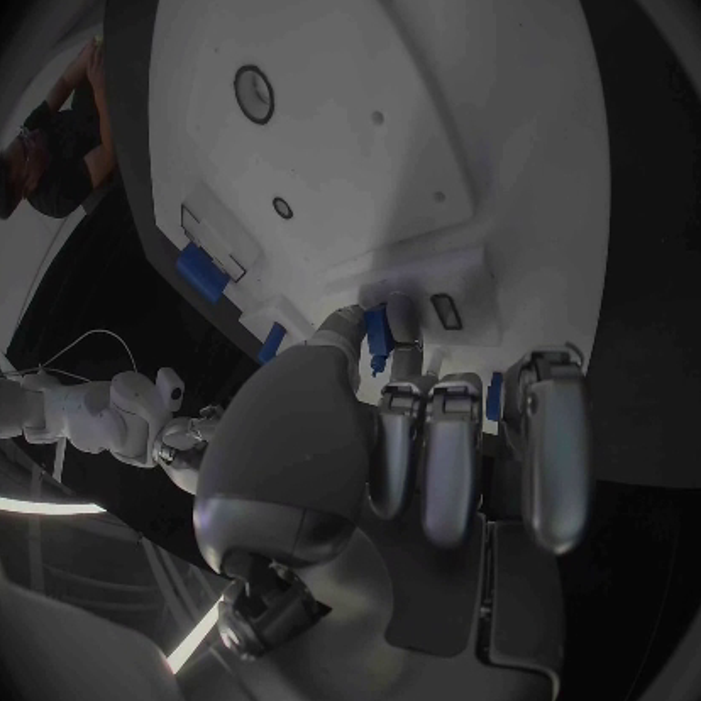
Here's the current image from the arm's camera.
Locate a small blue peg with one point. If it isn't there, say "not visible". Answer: column 376, row 337
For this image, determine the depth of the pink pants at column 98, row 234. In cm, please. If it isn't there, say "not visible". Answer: not visible
